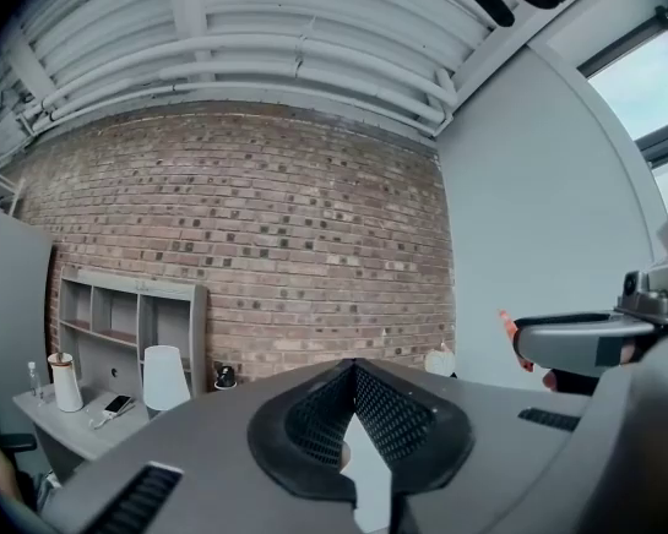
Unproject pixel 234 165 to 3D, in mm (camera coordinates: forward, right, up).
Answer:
(851, -524, 525)

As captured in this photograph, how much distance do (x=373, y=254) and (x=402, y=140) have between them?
0.949 m

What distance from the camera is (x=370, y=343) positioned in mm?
864

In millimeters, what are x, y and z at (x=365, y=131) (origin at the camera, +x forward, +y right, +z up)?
(1090, 200, 928)

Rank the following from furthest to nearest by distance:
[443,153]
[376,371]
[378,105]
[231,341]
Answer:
1. [443,153]
2. [378,105]
3. [231,341]
4. [376,371]

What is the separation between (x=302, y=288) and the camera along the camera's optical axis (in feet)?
2.740

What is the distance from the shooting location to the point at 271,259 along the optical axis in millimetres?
826

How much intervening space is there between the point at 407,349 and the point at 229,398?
103.1cm

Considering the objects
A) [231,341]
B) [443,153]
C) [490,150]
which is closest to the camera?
[231,341]

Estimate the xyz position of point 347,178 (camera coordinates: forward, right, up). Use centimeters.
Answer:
(98.7, 7.0, 50.3)

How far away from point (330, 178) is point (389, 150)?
0.517 metres

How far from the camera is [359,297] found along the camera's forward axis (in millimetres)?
891

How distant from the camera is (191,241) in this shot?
29.61 inches

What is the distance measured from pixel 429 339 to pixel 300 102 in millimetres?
1707

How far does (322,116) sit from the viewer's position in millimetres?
1032

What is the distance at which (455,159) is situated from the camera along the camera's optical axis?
3.513 ft

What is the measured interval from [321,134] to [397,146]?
54.2 centimetres

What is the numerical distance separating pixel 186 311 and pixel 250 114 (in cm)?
115.5

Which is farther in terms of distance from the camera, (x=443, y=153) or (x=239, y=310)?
(x=443, y=153)

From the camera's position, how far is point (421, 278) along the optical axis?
992 mm

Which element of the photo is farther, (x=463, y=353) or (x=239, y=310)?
(x=463, y=353)

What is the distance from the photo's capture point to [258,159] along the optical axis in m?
0.885

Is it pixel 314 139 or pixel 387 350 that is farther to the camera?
pixel 314 139
